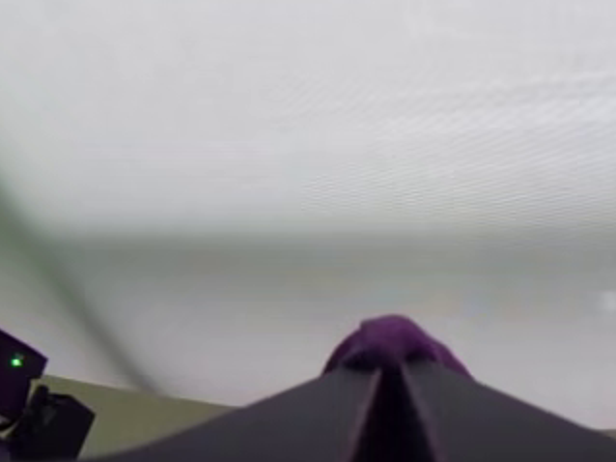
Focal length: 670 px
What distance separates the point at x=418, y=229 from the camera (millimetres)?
502
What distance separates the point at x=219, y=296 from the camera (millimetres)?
646
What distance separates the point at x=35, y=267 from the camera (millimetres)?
726
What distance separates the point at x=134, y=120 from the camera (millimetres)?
517
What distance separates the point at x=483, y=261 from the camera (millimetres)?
505
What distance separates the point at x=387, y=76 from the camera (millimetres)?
415
